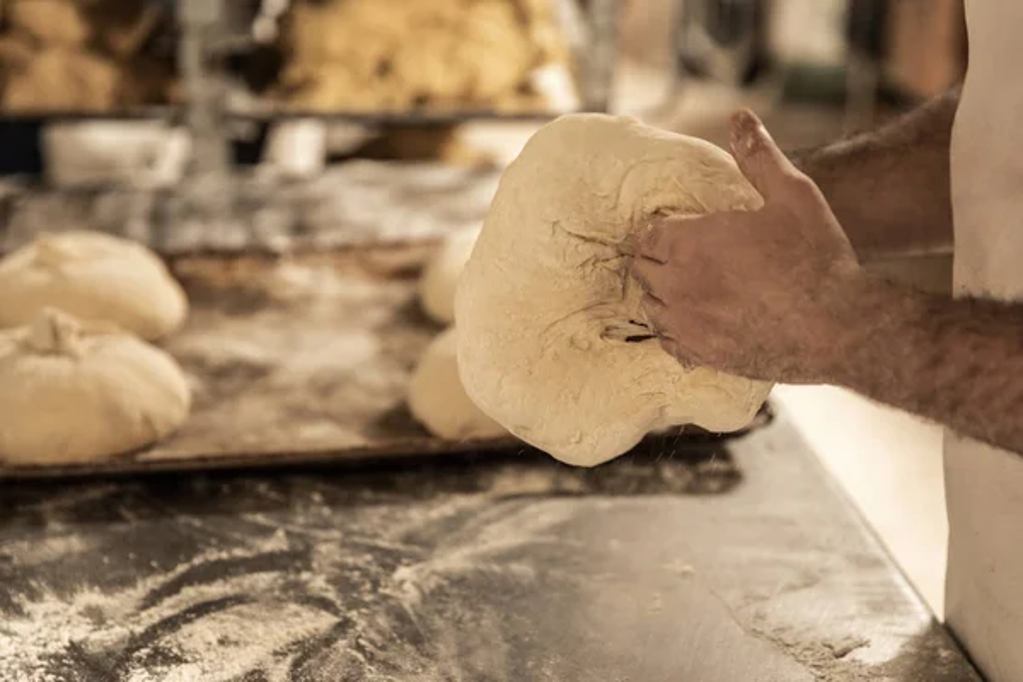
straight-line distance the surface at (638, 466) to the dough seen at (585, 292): 0.33 m.
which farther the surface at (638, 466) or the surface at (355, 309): The surface at (355, 309).
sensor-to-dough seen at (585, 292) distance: 1.35 m.
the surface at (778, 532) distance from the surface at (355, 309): 0.63 m.
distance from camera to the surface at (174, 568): 1.47 m.
